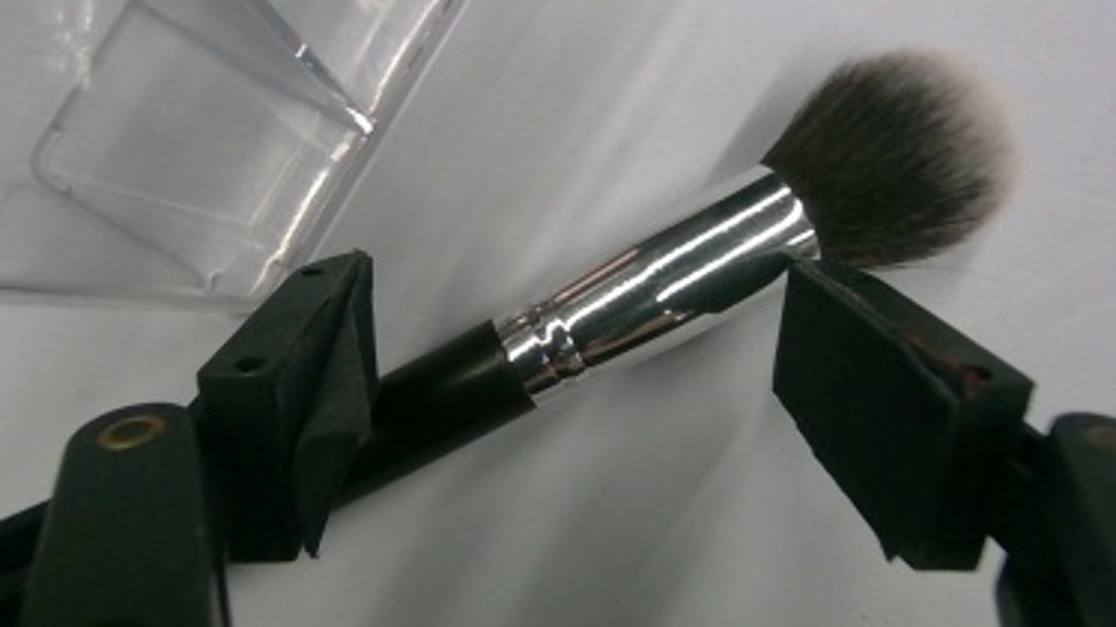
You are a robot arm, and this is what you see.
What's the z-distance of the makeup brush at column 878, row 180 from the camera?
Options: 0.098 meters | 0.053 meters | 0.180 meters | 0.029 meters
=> 0.098 meters
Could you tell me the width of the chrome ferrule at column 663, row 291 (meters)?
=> 0.017 meters.
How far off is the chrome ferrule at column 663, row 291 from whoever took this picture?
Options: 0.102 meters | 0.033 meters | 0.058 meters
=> 0.102 meters
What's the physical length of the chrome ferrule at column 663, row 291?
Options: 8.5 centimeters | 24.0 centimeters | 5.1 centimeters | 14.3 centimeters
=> 5.1 centimeters
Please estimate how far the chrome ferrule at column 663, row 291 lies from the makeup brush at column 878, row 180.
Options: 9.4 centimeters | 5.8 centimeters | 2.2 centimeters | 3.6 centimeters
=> 3.6 centimeters
